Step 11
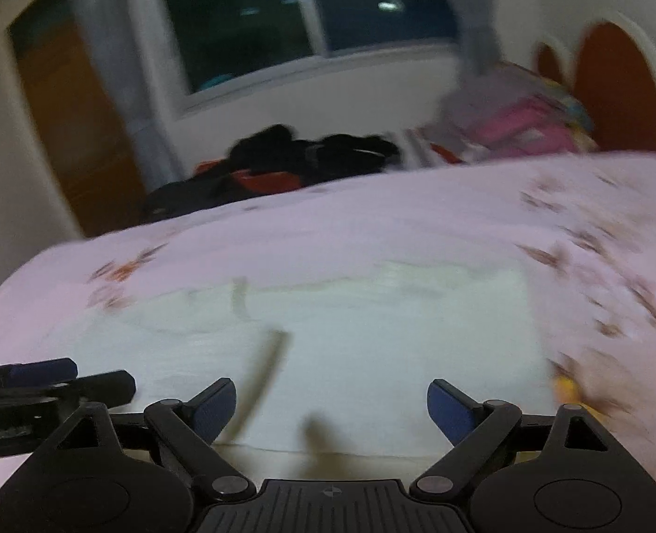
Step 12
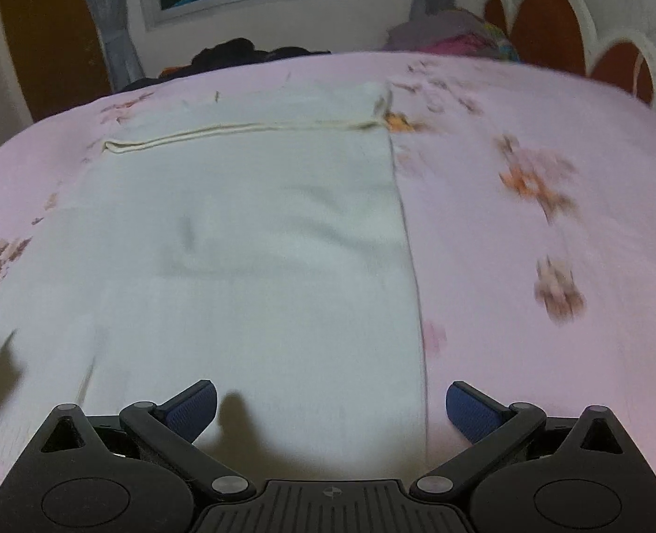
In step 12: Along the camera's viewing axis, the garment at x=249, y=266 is 227 mm out.
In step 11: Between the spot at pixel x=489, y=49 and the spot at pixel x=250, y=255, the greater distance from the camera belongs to the spot at pixel x=489, y=49.
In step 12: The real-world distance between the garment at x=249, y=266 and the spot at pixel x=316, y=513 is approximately 191 mm.
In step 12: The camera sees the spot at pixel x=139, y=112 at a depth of 516 mm.
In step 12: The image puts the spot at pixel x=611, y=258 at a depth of 217 mm.
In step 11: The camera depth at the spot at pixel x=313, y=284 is 317 mm.
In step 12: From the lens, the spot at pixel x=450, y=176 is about 297 mm away.
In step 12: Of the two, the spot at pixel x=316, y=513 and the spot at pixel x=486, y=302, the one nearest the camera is the spot at pixel x=316, y=513.
